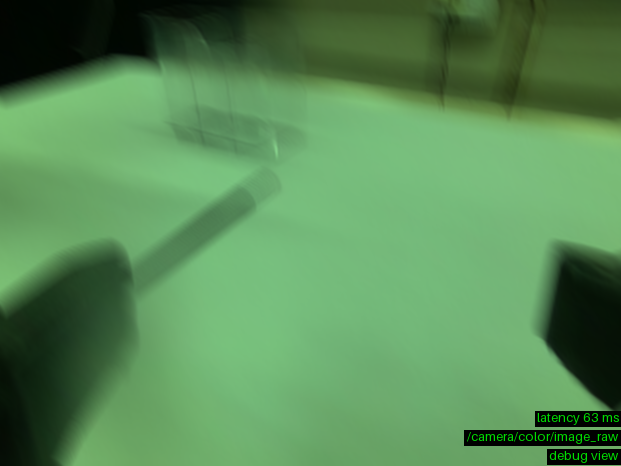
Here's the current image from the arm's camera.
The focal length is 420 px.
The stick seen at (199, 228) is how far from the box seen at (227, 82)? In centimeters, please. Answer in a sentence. A string stretched from the box seen at (227, 82) to the stick seen at (199, 228) would measure 14.0 cm.
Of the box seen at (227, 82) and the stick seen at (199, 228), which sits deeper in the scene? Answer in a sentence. Looking at the box seen at (227, 82) and the stick seen at (199, 228), the one further back is the box.
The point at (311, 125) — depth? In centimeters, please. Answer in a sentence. Relative to the camera, the point at (311, 125) sits at a depth of 42.4 cm.
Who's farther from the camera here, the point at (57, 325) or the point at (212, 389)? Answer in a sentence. Of the point at (57, 325) and the point at (212, 389), the camera is farther from the point at (212, 389).
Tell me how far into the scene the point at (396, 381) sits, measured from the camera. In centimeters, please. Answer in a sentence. The distance between the lens and the point at (396, 381) is 18.1 cm.
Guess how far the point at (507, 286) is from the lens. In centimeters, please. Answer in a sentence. As far as I can tell, the point at (507, 286) is 22.8 cm from the camera.
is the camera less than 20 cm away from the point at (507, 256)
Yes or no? no
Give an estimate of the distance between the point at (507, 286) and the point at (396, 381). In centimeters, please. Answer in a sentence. The vector from the point at (507, 286) to the point at (396, 381) has a length of 9.0 cm.
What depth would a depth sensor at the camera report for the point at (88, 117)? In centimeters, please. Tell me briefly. The scene depth at the point at (88, 117) is 46.3 cm.
